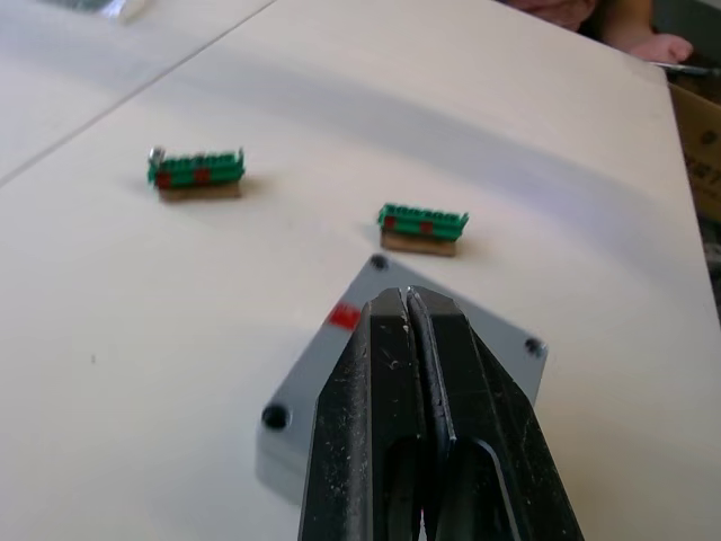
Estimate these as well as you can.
The direct distance between the surface at 400,198 and the lid @ 310,378 works out to 16.1cm.
The lid @ 310,378 has a depth from the camera of 13.2cm.
From the lens, the surface at 445,396 is about 6.1cm away.
Between the surface at 283,435 and the surface at 425,230, the distance is 15.0cm.
Straight-line distance, the surface at 459,329 to the surface at 265,195: 19.2cm.
When the surface at 459,329 and the surface at 400,198 are compared by camera distance, the farther is the surface at 400,198.
Comparing how far the surface at 265,195 and the surface at 283,435 are from the camera, the nearer is the surface at 283,435.
From where the picture was taken, the surface at 283,165 is about 26.2cm away.
